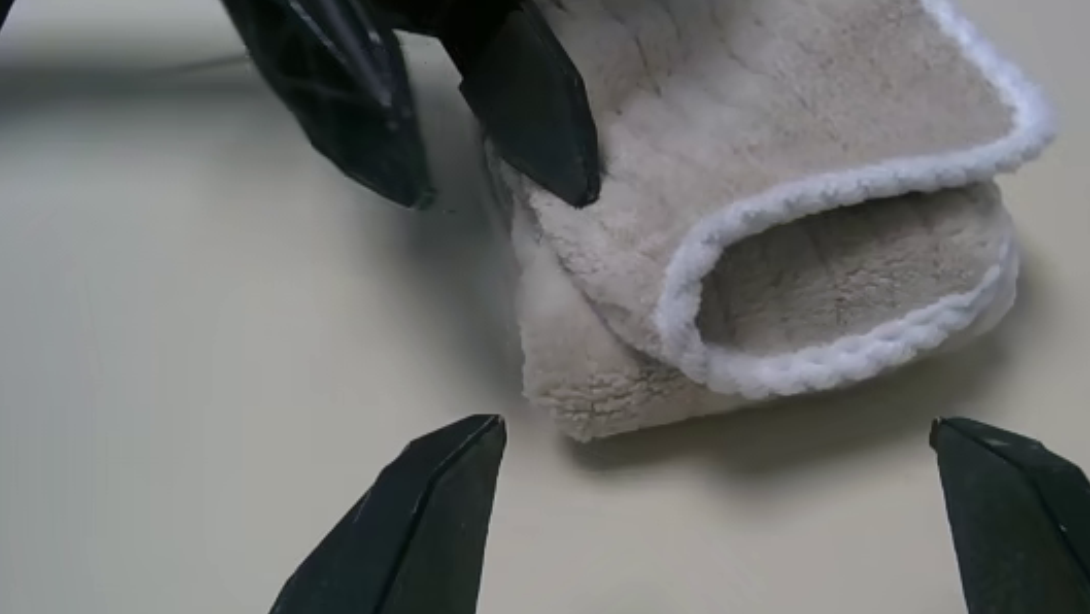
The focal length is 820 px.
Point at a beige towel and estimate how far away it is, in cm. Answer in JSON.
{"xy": [806, 213], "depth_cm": 18.7}
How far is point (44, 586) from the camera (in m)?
0.172
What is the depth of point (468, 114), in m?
0.295
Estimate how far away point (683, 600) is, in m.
0.176
